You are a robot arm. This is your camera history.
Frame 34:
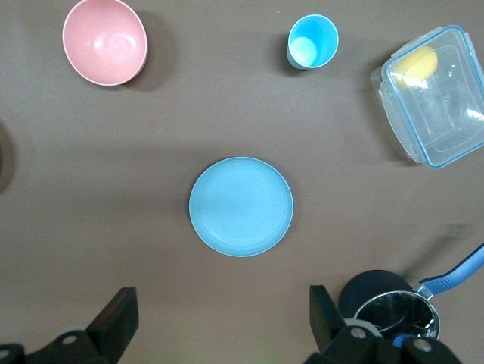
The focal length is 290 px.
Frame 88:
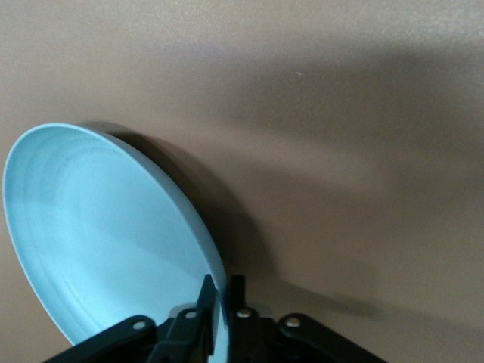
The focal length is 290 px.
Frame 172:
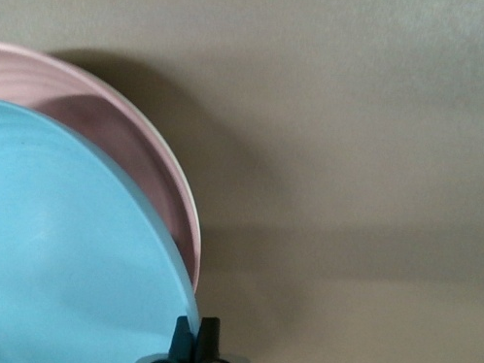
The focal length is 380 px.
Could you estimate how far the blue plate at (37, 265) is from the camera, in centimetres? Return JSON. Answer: {"answer_cm": 19}
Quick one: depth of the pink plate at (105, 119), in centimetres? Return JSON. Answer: {"answer_cm": 20}
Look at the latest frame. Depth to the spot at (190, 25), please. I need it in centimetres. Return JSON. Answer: {"answer_cm": 20}
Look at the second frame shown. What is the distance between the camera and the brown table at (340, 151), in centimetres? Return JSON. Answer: {"answer_cm": 12}
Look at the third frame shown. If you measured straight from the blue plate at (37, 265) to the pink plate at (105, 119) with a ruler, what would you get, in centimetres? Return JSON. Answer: {"answer_cm": 9}
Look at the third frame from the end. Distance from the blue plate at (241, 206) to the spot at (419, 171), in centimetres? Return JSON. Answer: {"answer_cm": 36}
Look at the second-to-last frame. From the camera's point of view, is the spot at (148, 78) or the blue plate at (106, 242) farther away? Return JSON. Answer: {"answer": "blue plate at (106, 242)"}
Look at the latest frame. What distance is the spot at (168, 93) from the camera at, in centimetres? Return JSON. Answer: {"answer_cm": 21}
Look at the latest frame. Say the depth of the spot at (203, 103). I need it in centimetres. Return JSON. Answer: {"answer_cm": 21}
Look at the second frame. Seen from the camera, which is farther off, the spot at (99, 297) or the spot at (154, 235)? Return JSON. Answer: {"answer": "spot at (99, 297)"}
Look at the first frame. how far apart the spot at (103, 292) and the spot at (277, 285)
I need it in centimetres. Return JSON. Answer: {"answer_cm": 37}
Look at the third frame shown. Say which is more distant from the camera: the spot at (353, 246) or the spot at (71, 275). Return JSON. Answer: {"answer": "spot at (353, 246)"}
